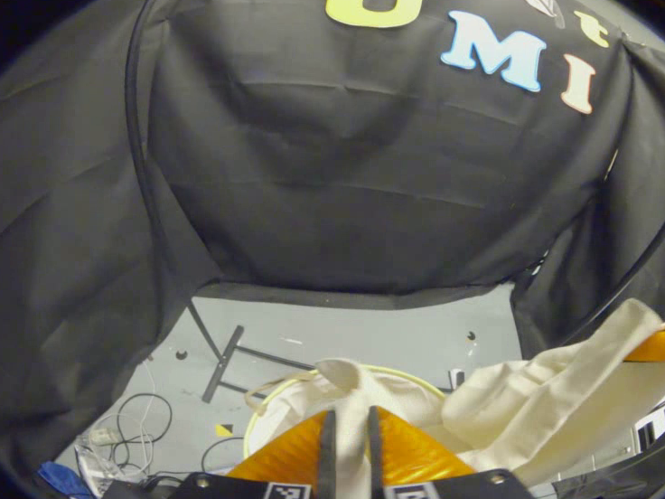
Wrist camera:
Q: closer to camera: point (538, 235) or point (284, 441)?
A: Point (284, 441)
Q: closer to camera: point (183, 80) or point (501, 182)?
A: Point (183, 80)
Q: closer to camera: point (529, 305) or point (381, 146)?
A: Point (381, 146)
